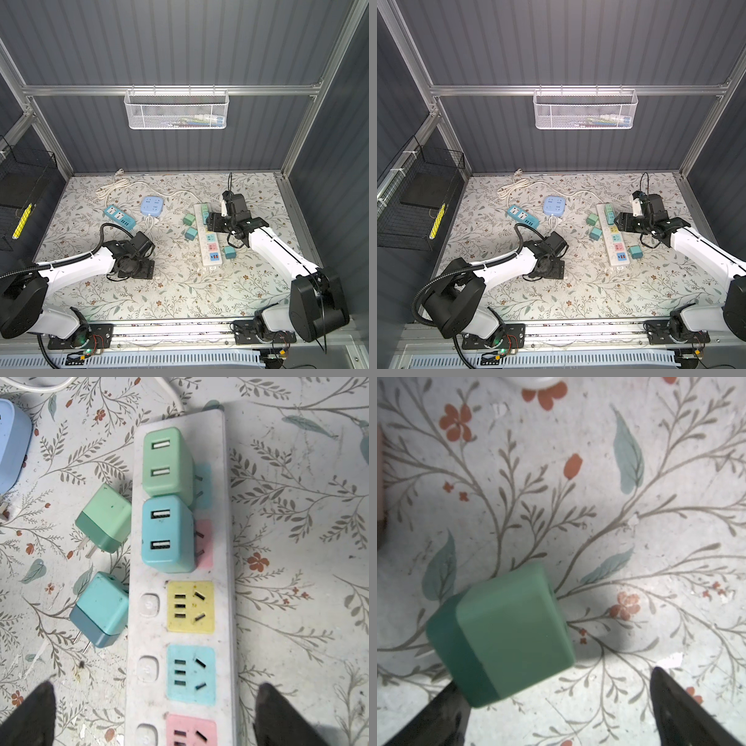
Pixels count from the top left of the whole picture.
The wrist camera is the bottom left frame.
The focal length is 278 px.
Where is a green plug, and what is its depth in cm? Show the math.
Location: (165, 461)
Endpoints: (168, 428), (168, 495)
Apparent size = 495 - 428 = 67 px
Actual size ~ 4.1 cm
Depth = focal length * actual size / apparent size = 278 * 4.1 / 67 = 17.0 cm
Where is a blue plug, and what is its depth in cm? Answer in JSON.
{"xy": [165, 533], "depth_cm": 16.6}
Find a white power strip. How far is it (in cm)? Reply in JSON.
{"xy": [185, 598], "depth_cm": 20.0}
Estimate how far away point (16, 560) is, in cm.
30.0
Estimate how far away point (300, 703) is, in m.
0.19
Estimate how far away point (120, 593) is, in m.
0.22
